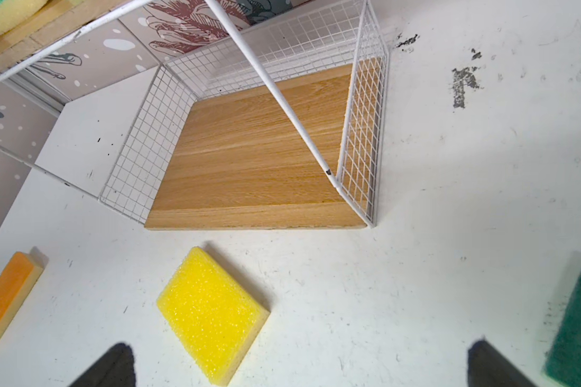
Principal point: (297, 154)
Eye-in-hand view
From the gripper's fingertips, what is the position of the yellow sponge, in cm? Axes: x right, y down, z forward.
(-8.1, 8.5, 23.9)

